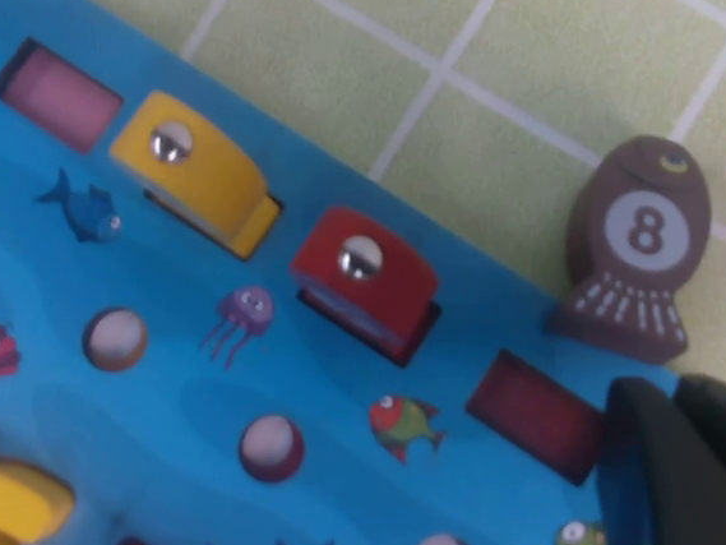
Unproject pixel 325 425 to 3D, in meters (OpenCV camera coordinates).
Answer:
(-0.007, 0.029, 0.147)

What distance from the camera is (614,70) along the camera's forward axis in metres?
0.164

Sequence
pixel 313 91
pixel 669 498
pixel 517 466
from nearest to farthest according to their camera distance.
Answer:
1. pixel 669 498
2. pixel 517 466
3. pixel 313 91

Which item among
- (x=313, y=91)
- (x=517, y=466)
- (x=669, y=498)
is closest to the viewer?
(x=669, y=498)

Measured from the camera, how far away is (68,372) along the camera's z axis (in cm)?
15.1

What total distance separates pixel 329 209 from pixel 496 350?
1.83 inches

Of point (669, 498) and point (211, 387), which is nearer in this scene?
point (669, 498)

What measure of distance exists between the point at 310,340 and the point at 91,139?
6.2 cm

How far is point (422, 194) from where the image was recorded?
0.161 m

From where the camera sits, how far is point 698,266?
15.5cm

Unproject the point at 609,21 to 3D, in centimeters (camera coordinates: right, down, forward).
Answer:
(5.2, -5.3, 16.6)

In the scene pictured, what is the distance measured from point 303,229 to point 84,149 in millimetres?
48

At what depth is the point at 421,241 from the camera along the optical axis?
15.2cm

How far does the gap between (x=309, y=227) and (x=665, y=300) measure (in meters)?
0.068

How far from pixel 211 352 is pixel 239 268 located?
0.057 feet

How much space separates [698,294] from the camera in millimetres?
154

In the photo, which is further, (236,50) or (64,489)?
(236,50)

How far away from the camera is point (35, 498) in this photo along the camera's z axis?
5.51 inches

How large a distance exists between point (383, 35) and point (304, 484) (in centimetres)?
9.6

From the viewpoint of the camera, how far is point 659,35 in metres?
0.165

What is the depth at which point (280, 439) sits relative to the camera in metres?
0.147

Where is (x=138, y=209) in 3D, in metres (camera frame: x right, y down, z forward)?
(-0.045, -0.013, 0.156)
